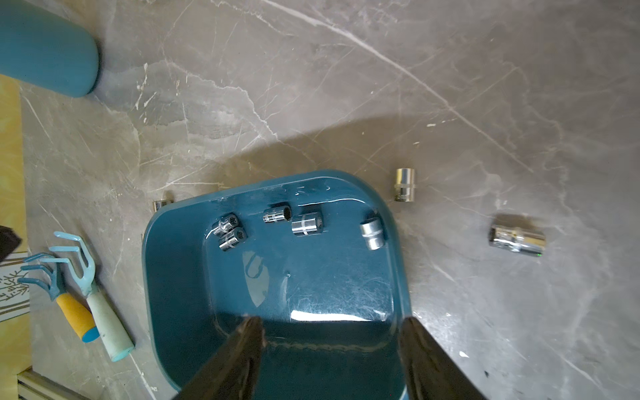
Looking at the image, is the chrome socket near 234,238 situated on the gripper's left or right?
I'd say left.
How close are the fingertips to the short socket near 372,229, distance-wise?
The short socket near 372,229 is 0.107m away.
How far does the hand need to go straight ahead to be even with the chrome socket near 234,238?
0.136m along the approach axis.
